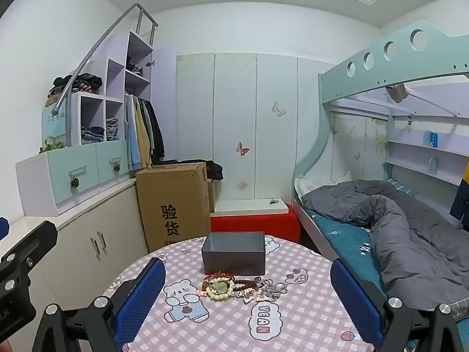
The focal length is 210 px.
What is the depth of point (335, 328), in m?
0.29
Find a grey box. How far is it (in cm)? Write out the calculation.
Position in the image: (235, 253)
Opposite edges: (202, 254), (265, 253)
Size in pixels = sqrt((265 - 202)**2 + (254 - 253)**2) = 63 px
Actual size ~ 13.9 cm
Distance = focal length * actual size / size in pixels = 210 * 13.9 / 63 = 46.3 cm
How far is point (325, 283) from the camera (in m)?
0.41
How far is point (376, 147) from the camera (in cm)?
190.5
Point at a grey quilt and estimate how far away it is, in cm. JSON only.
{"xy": [405, 242], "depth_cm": 71.3}
